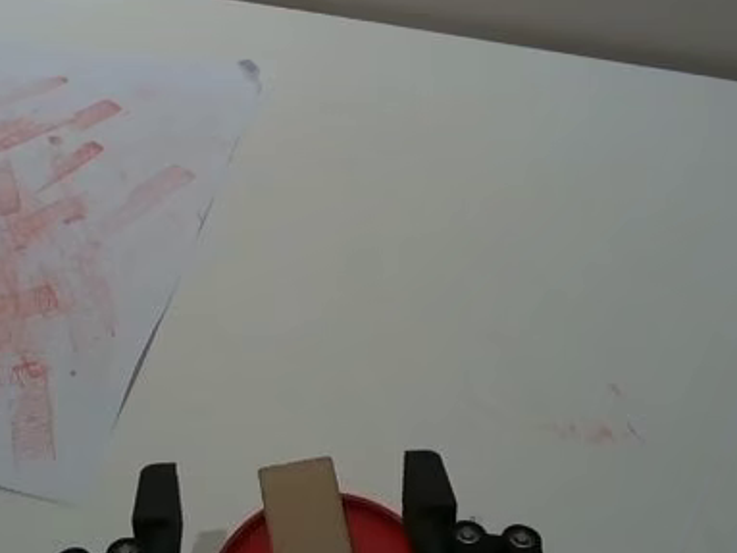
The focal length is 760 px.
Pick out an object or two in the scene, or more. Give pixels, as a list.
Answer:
- stamp (318, 544)

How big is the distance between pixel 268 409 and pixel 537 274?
0.10 metres

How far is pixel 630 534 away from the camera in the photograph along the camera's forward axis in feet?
0.73

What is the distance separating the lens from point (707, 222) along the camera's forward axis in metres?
0.28

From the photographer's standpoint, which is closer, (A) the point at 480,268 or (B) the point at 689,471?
(B) the point at 689,471

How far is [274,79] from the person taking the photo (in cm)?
32.6

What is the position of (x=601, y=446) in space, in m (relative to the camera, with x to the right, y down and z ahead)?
(0.069, 0.051, 0.237)

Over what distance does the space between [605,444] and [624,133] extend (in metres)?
0.13

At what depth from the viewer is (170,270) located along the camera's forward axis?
270mm

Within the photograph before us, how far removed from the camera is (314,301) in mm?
265

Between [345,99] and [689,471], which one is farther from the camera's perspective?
[345,99]

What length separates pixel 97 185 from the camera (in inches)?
11.51

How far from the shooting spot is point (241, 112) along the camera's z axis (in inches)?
12.40

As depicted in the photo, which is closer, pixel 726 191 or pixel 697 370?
pixel 697 370

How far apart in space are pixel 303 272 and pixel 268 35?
5.23 inches

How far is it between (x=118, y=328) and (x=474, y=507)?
0.13 meters

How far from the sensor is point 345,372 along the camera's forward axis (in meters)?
0.25

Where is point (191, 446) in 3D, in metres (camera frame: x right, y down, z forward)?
(-0.055, 0.053, 0.231)
